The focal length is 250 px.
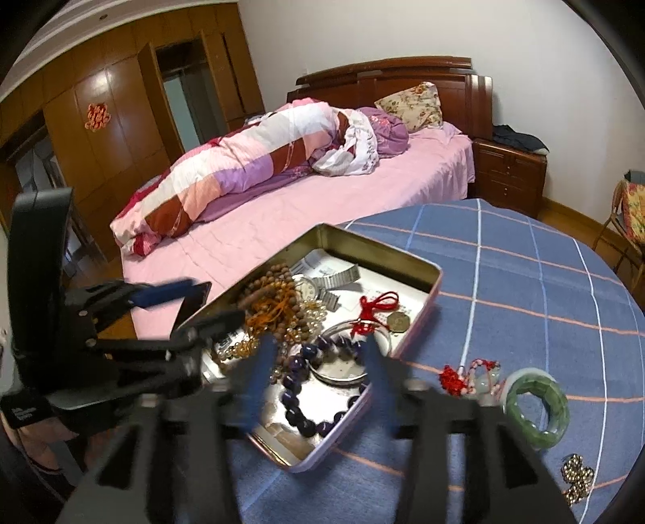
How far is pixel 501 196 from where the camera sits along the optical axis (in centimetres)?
123.4

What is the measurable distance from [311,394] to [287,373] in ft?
0.081

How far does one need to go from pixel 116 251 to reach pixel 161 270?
2.179 metres

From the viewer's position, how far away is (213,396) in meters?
0.071

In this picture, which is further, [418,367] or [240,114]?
[240,114]

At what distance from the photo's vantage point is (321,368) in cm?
19.4

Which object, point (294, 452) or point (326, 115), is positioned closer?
point (294, 452)

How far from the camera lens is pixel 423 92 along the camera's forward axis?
1.219 metres

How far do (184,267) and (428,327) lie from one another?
26.31 inches

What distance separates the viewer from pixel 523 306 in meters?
0.187

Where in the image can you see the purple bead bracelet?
(303, 375)

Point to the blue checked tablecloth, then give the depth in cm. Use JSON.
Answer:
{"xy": [524, 290], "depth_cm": 19.9}

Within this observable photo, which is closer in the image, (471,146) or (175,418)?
(175,418)

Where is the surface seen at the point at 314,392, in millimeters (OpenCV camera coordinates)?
(0, 92, 179)

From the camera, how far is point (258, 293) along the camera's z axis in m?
0.213

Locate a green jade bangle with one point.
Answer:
(538,407)

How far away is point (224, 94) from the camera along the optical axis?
217.8 centimetres

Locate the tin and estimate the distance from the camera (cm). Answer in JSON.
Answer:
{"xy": [386, 250], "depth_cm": 23.5}

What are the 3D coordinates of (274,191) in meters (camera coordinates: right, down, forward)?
(-0.160, -0.332, 0.935)

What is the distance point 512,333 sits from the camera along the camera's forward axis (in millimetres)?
173

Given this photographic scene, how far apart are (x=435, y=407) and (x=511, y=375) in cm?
14.8
